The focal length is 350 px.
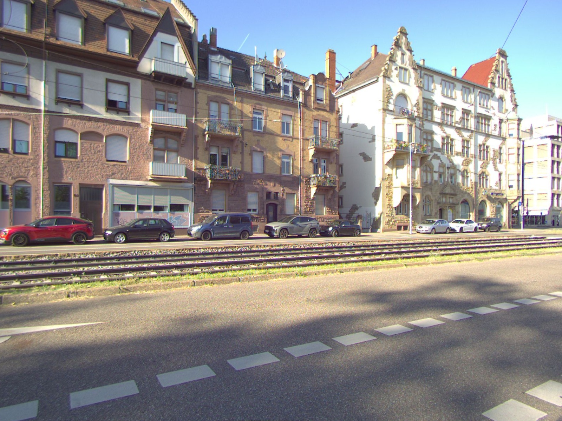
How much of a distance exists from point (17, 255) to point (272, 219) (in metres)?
16.8

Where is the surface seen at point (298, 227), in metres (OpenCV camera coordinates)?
(1.24, 1.24, 26.10)

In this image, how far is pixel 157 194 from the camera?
24968 millimetres

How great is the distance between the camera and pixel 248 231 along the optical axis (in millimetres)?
23706

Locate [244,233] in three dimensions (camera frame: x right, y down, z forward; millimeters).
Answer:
(-2509, 1489, 23617)

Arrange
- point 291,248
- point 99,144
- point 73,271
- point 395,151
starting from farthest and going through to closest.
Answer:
1. point 395,151
2. point 99,144
3. point 291,248
4. point 73,271

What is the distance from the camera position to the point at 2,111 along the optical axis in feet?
65.8

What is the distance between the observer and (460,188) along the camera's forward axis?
46133mm

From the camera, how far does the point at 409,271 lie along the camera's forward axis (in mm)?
8817

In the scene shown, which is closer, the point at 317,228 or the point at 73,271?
the point at 73,271

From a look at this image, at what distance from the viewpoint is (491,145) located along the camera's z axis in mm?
50228

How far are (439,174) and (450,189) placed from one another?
2348mm

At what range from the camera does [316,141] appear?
3306 centimetres

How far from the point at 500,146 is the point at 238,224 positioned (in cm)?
4540

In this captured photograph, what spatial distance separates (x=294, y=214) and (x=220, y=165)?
23.6ft

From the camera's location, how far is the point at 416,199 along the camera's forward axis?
1548 inches

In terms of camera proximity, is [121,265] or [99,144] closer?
[121,265]

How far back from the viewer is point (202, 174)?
26.7 meters

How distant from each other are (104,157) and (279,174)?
1429 cm

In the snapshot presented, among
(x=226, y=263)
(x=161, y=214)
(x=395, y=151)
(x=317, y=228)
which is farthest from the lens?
(x=395, y=151)

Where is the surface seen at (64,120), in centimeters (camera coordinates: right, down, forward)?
(-1406, -559, 2173)

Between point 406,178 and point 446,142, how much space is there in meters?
10.7

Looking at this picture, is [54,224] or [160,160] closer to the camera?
[54,224]
